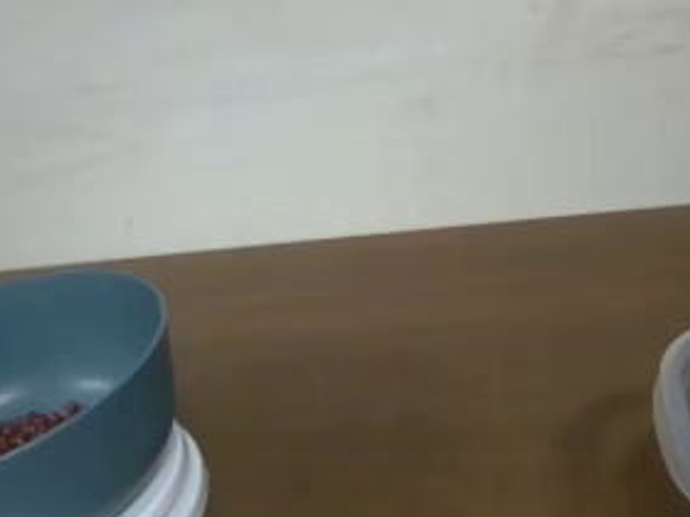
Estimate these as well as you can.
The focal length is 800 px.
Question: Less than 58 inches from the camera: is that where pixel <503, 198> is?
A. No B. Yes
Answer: B.

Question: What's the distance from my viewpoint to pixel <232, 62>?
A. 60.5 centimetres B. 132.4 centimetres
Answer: A.

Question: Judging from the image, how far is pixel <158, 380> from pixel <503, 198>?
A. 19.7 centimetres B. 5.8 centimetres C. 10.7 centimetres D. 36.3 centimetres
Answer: D.

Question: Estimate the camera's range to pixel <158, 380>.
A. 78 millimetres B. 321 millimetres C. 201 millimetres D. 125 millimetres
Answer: B.

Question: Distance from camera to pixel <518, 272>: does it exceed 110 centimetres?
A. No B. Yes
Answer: A.

